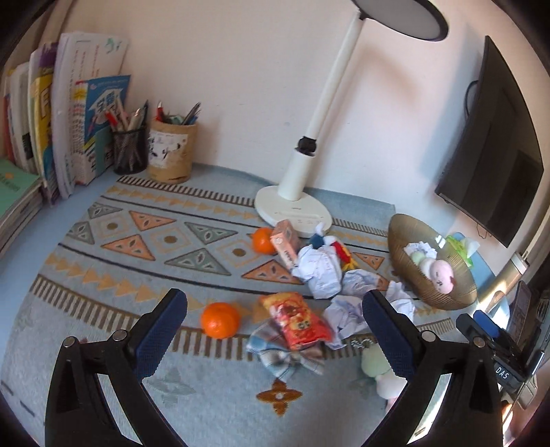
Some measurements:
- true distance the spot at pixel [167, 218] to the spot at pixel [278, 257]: 7 inches
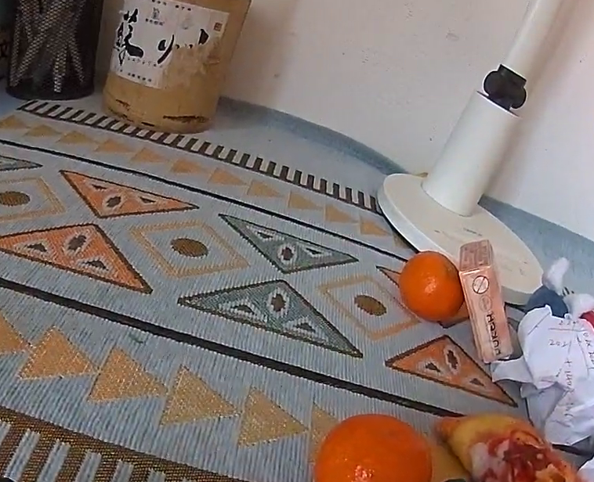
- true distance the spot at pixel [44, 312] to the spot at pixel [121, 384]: 2 inches
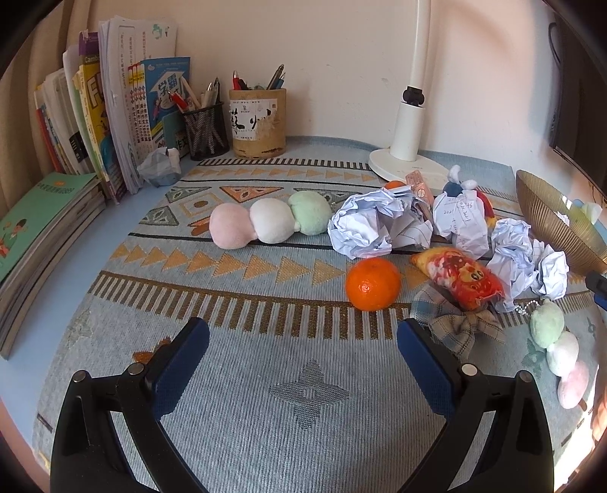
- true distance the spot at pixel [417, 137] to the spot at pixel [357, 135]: 5 inches
